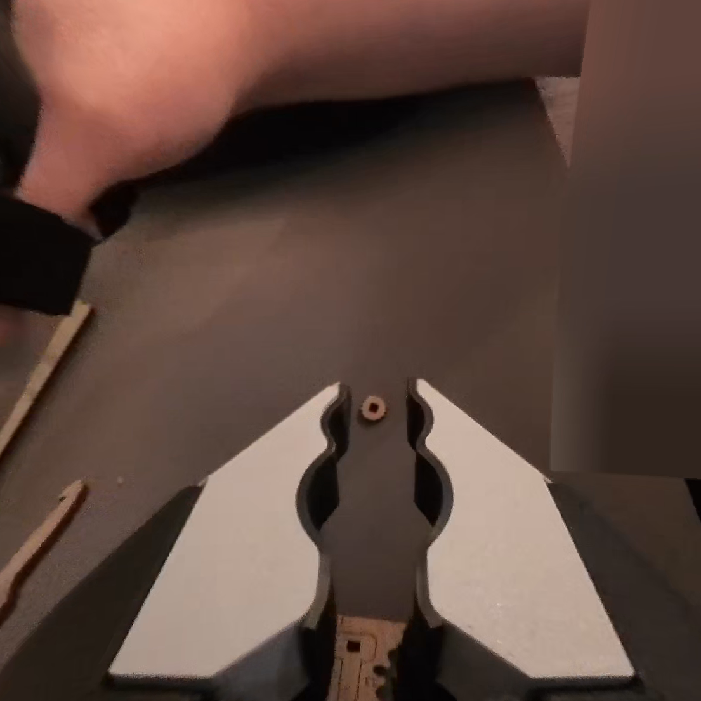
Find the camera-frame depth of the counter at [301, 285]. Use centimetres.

21.9 cm

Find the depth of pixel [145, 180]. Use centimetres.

25.3 cm

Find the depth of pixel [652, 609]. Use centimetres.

6.4 cm

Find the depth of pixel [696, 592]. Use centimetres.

14.7 cm

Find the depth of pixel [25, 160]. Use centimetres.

10.8 cm

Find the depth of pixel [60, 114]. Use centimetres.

13.1 cm

